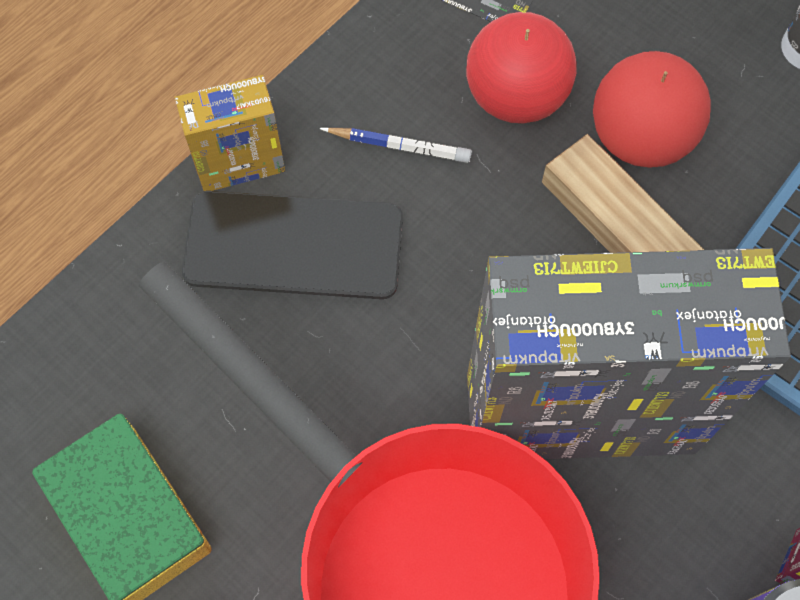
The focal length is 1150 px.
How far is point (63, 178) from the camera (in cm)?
158.7
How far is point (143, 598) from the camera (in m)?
0.737
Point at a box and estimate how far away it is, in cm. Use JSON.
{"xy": [623, 348], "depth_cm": 58.7}
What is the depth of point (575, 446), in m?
0.745
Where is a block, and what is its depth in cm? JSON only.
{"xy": [612, 202], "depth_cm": 81.4}
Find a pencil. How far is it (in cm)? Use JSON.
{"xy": [403, 143], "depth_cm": 85.4}
